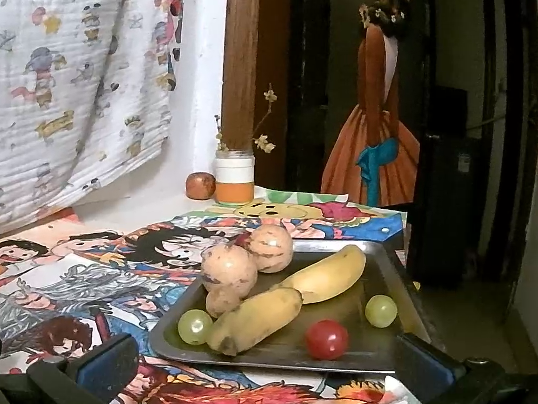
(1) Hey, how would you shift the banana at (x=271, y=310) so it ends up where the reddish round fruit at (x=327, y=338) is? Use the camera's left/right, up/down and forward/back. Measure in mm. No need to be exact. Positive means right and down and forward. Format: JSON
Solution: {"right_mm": 36, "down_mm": 13, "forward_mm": -38}
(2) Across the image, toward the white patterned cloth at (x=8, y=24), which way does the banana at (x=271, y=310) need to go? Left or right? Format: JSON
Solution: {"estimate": "left"}
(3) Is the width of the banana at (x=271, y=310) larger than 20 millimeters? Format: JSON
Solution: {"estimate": true}
